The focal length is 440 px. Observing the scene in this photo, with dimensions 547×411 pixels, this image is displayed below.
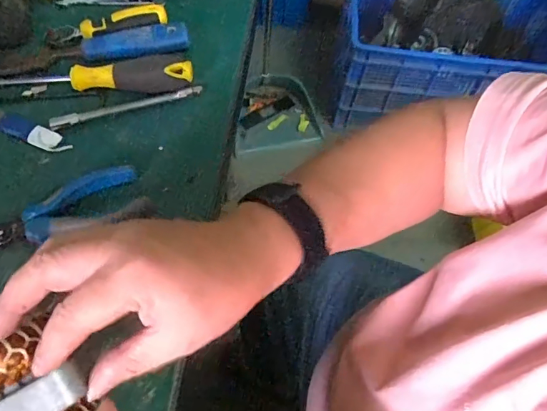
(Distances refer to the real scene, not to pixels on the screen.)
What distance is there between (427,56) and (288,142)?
0.47 metres

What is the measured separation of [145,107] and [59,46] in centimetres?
11.2

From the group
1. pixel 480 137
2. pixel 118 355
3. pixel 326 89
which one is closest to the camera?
pixel 118 355

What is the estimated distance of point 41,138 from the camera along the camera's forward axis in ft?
1.26

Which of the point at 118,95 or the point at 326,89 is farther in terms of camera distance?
the point at 326,89

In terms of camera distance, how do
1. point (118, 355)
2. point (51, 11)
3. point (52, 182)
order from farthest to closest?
1. point (51, 11)
2. point (52, 182)
3. point (118, 355)

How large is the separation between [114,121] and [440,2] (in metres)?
1.37

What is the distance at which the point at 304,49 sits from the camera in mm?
1538

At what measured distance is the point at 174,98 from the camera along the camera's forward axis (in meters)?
0.41

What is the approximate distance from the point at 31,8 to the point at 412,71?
104.5 centimetres

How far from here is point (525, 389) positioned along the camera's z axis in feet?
0.71

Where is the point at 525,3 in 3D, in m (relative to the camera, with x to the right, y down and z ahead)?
(0.828, -0.668, 1.455)

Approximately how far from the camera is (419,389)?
28.0cm

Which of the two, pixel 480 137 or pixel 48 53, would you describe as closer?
pixel 480 137

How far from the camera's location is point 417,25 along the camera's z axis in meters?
1.45

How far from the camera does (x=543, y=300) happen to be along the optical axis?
0.747 ft

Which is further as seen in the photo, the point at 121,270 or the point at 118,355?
the point at 118,355

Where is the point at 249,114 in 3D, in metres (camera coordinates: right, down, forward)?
(-0.082, -0.311, 1.476)

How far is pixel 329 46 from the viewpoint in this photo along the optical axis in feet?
4.99

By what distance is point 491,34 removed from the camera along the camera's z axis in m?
1.50

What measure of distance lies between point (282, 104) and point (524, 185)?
1274 millimetres

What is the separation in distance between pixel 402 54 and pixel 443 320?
1.03m

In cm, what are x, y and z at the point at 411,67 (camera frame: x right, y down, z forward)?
(38.0, -38.4, 122.1)
